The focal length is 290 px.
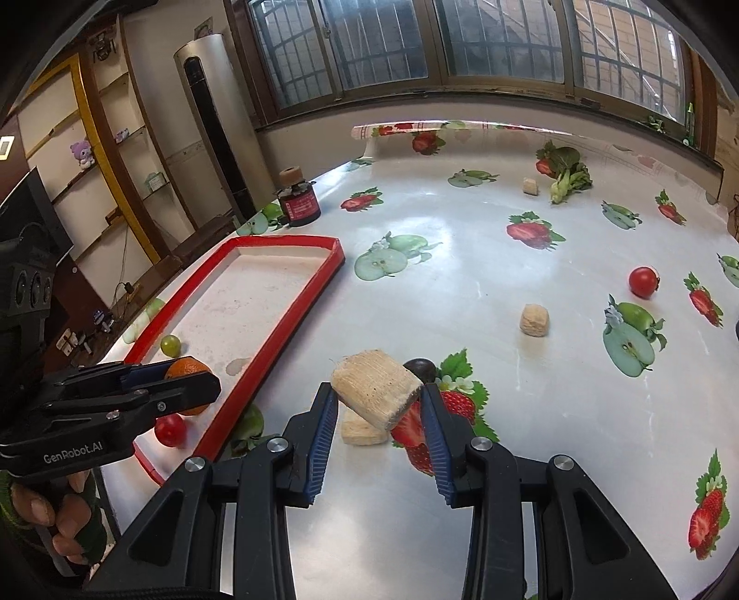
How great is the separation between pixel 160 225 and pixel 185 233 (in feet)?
0.749

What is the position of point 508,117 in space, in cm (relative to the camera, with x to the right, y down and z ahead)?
(56.9, -86.4, 90.5)

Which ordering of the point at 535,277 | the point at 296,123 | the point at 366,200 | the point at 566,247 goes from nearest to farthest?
the point at 535,277 → the point at 566,247 → the point at 366,200 → the point at 296,123

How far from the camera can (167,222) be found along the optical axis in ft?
5.162

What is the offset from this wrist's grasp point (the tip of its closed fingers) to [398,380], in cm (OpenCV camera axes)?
(0.8, -1.1, -1.7)

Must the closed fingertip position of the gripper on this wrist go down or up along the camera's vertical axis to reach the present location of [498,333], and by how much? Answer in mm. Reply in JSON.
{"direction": "up", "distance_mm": 24}

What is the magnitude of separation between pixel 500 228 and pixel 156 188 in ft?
6.846

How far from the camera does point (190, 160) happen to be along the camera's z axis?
1.536 m

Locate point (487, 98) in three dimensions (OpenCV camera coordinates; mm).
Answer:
(476, -951, 887)

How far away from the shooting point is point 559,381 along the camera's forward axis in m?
0.174

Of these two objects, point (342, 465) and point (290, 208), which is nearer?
point (342, 465)

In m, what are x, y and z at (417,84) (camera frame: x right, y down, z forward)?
(0.207, -1.184, 1.073)

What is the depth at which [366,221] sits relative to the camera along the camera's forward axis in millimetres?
380

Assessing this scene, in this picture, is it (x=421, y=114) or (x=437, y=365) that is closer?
(x=437, y=365)

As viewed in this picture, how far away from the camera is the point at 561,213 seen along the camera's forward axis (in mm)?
318

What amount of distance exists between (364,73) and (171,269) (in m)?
1.720

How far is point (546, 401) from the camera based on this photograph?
0.550 ft

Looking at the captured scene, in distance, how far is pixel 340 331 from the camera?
251 millimetres

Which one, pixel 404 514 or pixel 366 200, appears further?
pixel 366 200

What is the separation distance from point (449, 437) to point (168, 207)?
2252 millimetres

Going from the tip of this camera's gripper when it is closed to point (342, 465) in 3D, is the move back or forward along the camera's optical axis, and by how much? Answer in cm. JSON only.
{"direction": "forward", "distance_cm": 4.0}

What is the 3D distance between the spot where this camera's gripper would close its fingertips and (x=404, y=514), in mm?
83

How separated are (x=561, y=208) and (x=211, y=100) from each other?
1944 mm

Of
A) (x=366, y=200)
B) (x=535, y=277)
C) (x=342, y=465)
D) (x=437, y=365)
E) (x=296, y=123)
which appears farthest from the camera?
(x=296, y=123)

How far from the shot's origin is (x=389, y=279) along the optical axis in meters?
0.285

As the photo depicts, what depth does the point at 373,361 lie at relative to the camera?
0.121 m

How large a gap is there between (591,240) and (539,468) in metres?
0.328
